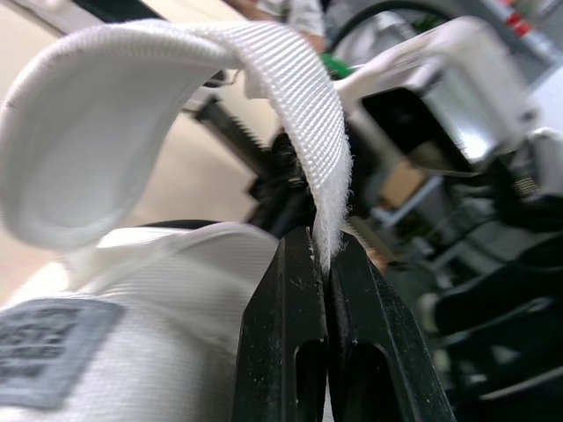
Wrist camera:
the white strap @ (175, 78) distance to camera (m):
0.071
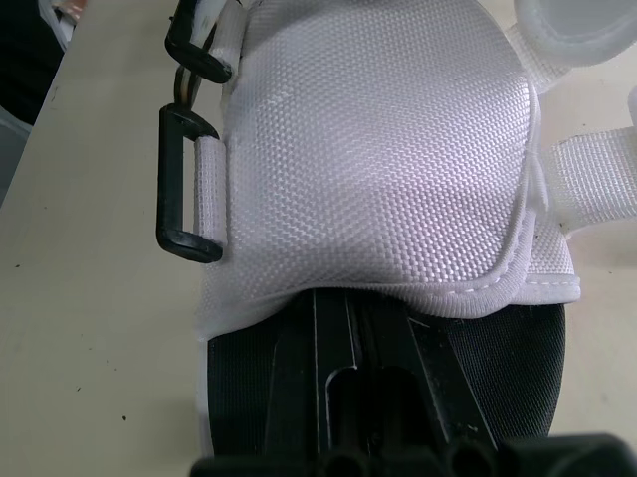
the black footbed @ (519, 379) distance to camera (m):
0.093
